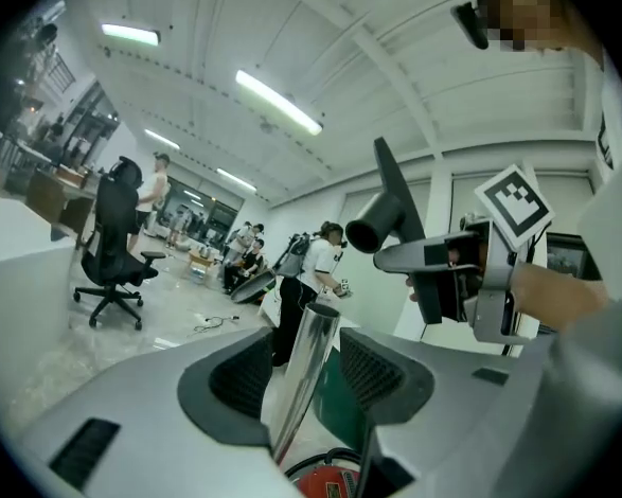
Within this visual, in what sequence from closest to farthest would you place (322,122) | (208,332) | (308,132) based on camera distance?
(208,332)
(322,122)
(308,132)

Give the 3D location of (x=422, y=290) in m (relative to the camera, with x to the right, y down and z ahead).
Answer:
(0.118, 0.044, 0.149)

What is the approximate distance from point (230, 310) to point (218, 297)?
17.78 inches

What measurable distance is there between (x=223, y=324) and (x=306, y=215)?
2718 millimetres

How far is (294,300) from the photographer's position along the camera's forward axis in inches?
50.58

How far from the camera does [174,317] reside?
123.5 centimetres

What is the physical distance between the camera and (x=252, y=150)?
316.1 centimetres

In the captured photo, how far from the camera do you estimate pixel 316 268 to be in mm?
1288

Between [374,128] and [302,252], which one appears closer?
[302,252]

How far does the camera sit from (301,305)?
1.281 metres

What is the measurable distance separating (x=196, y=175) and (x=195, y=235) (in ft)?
6.387

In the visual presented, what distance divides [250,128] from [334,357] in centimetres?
353.2

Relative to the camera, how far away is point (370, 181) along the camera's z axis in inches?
95.11

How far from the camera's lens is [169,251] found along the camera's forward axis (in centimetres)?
323.6

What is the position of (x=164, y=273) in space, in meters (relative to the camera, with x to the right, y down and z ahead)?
(-2.343, 0.401, 2.016)

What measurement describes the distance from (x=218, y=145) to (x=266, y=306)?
3.916 meters

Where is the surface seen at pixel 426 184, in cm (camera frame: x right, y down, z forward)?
(152.5, -84.6, 177.7)

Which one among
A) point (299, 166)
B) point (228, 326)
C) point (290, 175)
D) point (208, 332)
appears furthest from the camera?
point (290, 175)

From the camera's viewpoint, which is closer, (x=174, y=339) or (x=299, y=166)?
(x=174, y=339)

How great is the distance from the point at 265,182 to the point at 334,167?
7.368ft

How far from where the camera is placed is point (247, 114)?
201.8 cm

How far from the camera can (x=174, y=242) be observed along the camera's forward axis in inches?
152.64

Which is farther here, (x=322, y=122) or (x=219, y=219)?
(x=219, y=219)
